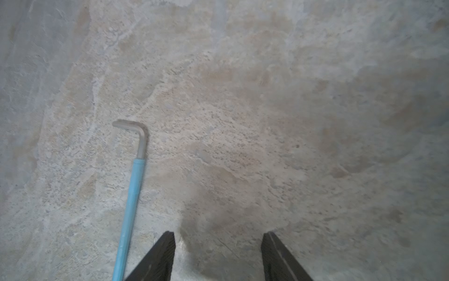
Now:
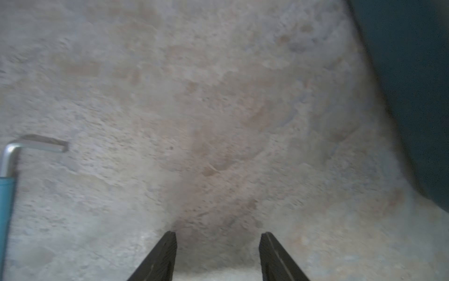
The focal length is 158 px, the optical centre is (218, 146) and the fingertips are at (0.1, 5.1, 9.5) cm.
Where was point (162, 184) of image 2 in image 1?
[286, 181]
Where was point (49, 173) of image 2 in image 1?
[188, 163]
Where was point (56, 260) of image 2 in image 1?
[187, 240]
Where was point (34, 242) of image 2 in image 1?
[172, 220]
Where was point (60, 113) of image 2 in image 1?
[200, 113]
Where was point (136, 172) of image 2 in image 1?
[261, 167]
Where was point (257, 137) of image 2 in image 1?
[403, 137]
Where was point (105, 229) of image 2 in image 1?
[229, 219]
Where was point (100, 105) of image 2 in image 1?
[232, 106]
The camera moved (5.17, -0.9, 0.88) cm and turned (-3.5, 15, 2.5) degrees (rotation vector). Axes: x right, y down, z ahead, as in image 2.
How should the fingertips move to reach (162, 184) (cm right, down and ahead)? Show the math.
Same point in image 1: (286, 181)
Lens distortion: small
Corrected for the turn = (286, 181) rotated by (3.5, -15, -2.5) degrees = (242, 167)
Parallax in x = 242 - 162 = 80 px
Pixels from centre = 242 - 218 = 24 px
Depth = (focal length * move right - pixels from centre * move ahead) / parallax = (158 * 5.17 - 24 * 0.88) / 80 = (816.86 - 21.12) / 80 = 795.74 / 80 = 9.9 cm
Right of the camera ~ -3.6 cm
Down from the camera ~ 2.2 cm
From the fingertips = (right, down, depth) - fingertips = (-3.6, 2.2, 9.9) - (0.1, 5.1, 9.5) = (-3.7, -2.9, 0.4) cm
If I closed now, would that point be between the fingertips? no
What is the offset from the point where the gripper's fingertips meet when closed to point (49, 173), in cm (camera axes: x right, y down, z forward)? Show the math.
Same point in image 1: (188, 163)
Lens distortion: small
Corrected for the turn = (188, 163) rotated by (3.5, -15, -2.5) degrees = (143, 157)
Parallax in x = 143 - 49 = 94 px
Pixels from centre = 143 - 218 = -75 px
Depth = (focal length * move right - pixels from centre * move ahead) / parallax = (158 * 5.17 - (-75) * 0.88) / 94 = (816.86 - (-66)) / 94 = 882.86 / 94 = 9.4 cm
Right of the camera = (x - centre x) * depth / focal length = (49 - 218) * 9.4 / 158 = -10.1 cm
Down from the camera = (y - centre y) * depth / focal length = (173 - 146) * 9.4 / 158 = 1.6 cm
From the fingertips = (right, down, depth) - fingertips = (-10.1, 1.6, 9.4) - (0.1, 5.1, 9.5) = (-10.2, -3.5, -0.1) cm
If I closed now, would that point be between the fingertips? no
